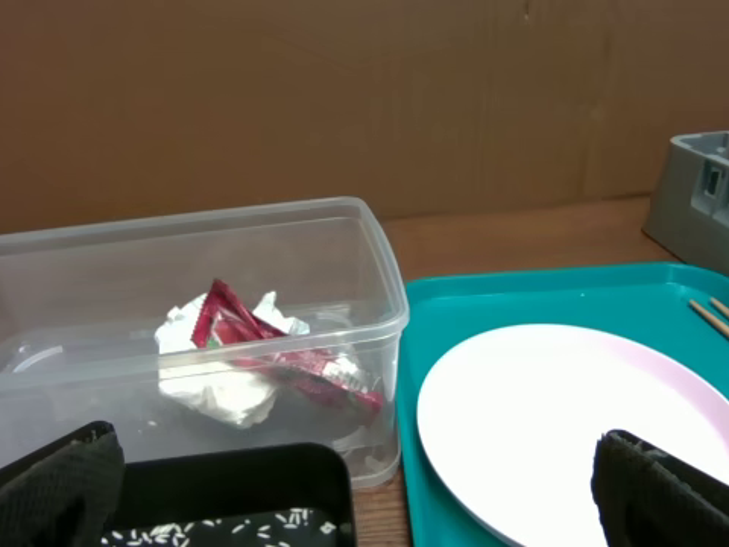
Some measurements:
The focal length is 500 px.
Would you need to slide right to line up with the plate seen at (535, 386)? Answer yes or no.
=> yes
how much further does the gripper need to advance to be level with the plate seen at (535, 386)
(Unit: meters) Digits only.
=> 0.197
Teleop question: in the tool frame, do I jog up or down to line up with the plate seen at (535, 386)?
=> down
